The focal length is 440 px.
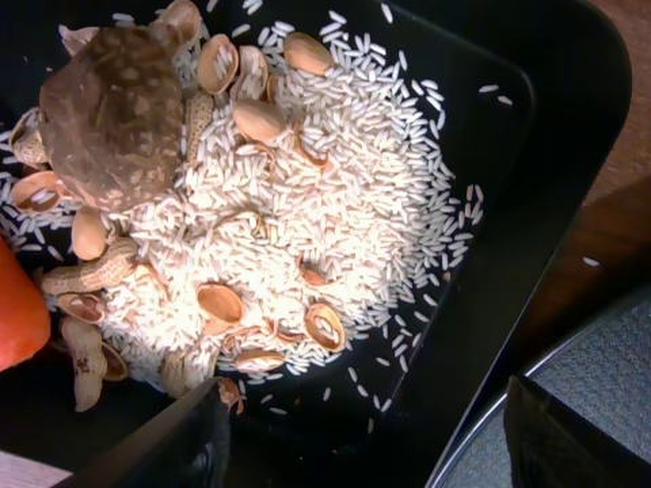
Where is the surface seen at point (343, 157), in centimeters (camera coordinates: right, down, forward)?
(0.7, -3.0, 15.3)

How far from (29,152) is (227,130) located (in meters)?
0.07

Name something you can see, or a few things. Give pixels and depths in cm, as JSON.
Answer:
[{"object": "shallow black tray", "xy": [530, 82], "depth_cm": 14.6}]

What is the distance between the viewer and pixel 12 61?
15.8 centimetres

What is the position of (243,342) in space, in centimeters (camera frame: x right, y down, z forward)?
(-3.1, 3.8, 17.3)

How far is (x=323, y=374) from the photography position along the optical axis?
0.586 feet

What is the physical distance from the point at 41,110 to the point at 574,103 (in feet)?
0.52

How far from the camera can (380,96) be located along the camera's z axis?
0.15 meters

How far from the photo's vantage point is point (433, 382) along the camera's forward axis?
163 millimetres

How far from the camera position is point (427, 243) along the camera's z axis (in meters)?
0.16

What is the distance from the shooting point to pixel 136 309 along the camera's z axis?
0.560 ft

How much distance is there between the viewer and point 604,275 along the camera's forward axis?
0.541 ft

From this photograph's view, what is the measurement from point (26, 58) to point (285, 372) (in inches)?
5.62

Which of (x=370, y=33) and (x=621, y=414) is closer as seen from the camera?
(x=370, y=33)

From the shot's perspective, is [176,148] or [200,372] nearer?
[176,148]

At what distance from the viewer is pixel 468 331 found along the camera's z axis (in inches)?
6.04

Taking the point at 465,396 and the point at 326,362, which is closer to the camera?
the point at 465,396

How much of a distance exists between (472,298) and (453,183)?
4.3cm
